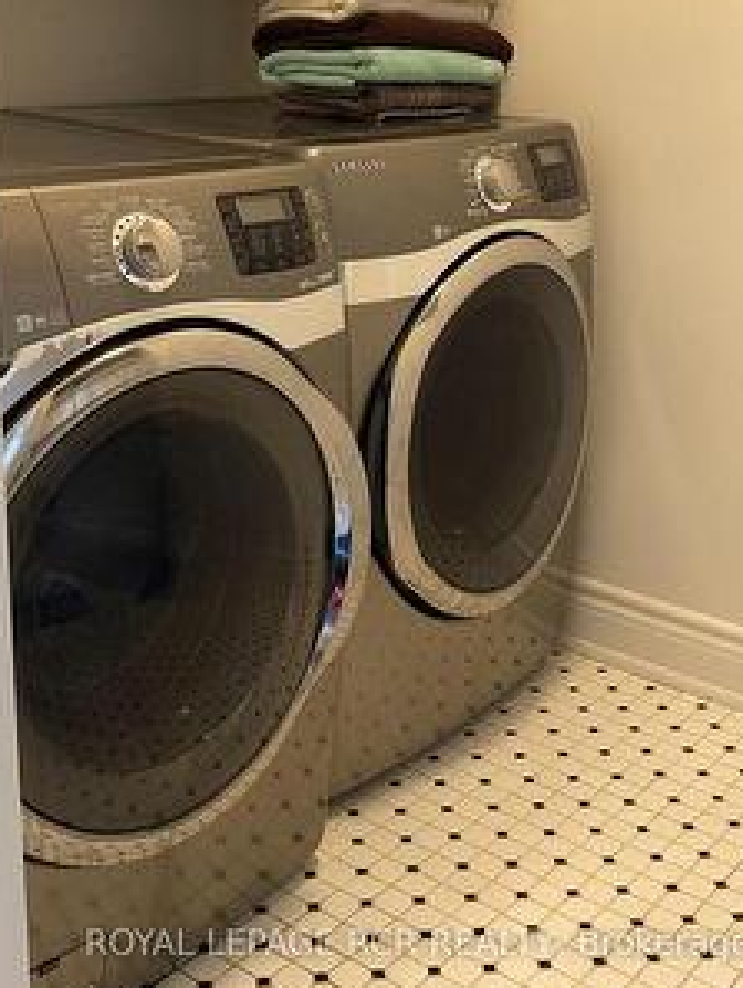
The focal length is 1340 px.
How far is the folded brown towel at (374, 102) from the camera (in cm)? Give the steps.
Edge pixels: (276, 99), (499, 99)
Actual span ~ 32.3 cm
Span in pixels = 499 - 276 = 223 px
Distance = focal length * actual span / span in pixels = 1340 * 32.3 / 223 = 194.1 cm
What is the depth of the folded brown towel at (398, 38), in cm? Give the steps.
Edge pixels: (253, 33), (507, 38)
Actual span ~ 36.1 cm
Span in pixels = sqrt((507 - 253)**2 + (38 - 33)**2) = 254 px
Distance = focal length * actual span / span in pixels = 1340 * 36.1 / 254 = 190.4 cm
